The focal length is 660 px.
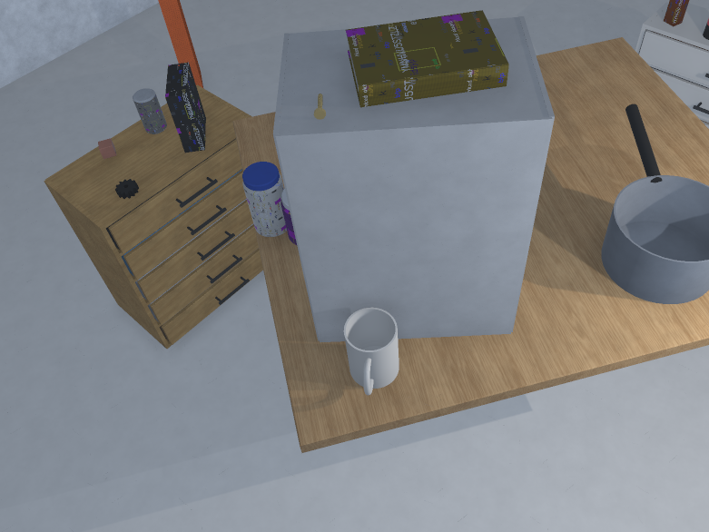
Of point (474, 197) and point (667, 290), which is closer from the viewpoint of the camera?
point (474, 197)

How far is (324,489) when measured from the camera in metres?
1.874

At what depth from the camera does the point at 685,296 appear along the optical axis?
1115 millimetres

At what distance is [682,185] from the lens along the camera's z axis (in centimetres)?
117.0

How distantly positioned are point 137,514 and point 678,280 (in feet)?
5.064

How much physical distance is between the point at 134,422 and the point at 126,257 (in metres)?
0.546

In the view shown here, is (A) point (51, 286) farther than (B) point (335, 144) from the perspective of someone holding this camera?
Yes

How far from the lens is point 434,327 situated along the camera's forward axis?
43.42 inches

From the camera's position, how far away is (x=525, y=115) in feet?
2.553

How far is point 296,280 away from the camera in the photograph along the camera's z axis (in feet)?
4.030

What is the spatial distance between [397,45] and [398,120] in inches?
4.39

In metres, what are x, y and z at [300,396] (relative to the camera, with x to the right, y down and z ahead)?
(-0.087, 0.211, 1.075)

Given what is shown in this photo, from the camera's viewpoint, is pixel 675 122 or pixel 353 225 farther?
pixel 675 122

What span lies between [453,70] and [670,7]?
166.9cm

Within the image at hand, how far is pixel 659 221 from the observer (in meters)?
1.244

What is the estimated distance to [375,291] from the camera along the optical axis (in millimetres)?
1027

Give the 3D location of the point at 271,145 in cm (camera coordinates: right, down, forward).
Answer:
(-18.4, -26.7, 147.6)
